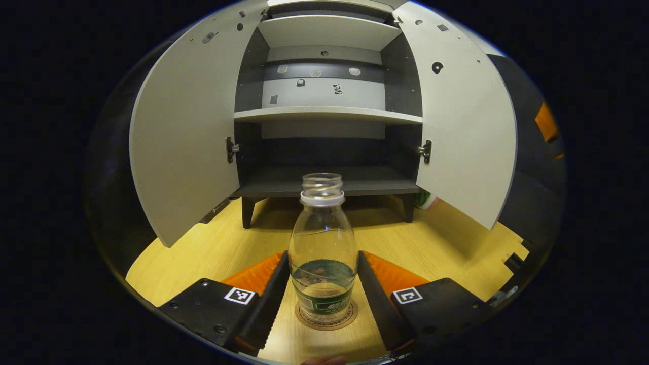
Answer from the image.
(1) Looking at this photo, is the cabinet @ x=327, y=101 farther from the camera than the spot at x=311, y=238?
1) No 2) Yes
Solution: 2)
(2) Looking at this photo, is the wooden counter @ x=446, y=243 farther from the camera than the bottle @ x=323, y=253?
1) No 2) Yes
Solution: 2)
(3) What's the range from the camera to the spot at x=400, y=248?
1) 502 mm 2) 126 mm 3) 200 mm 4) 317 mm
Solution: 4)
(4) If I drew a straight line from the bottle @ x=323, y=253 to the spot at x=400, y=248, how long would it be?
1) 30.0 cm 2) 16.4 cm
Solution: 1)
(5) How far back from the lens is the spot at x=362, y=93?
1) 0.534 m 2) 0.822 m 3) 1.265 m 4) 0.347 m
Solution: 1)
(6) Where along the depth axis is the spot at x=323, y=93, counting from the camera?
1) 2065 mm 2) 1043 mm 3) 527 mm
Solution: 3)
